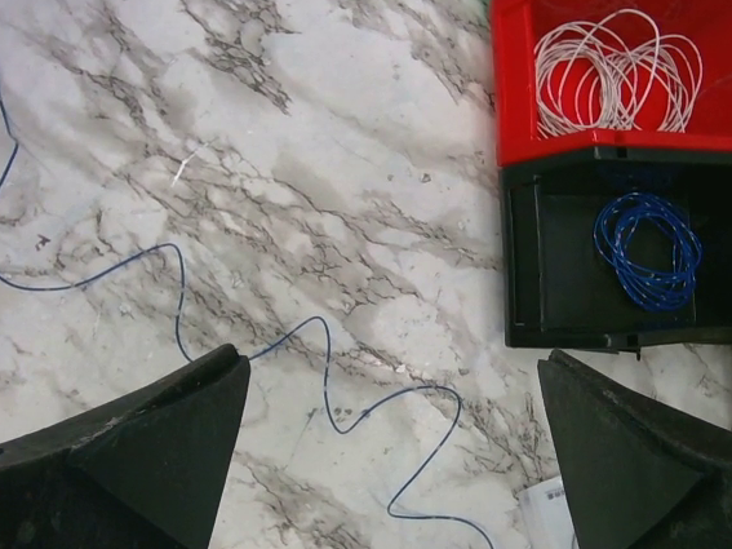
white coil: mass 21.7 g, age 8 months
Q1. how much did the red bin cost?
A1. there's no way to tell the red bin's price from the photo.

Q2. How far left or right of the fingertips is the blue coil @ [646, 248] (metres)?
A2. About 0.186 metres to the right, I think.

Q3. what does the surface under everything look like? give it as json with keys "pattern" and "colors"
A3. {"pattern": "marble-look with veins", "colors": ["white", "grey"]}

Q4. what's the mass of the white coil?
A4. the white coil's mass is 21.7 g.

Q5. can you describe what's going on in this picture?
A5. a thin blue wire or cord wanders in loose curves across a white and grey marbled surface, with two dark gripper fingers poking in from the bottom. on the right are a red bin holding a white coil and a black bin holding a blue coil. part of a white object also shows near the bottom edge.

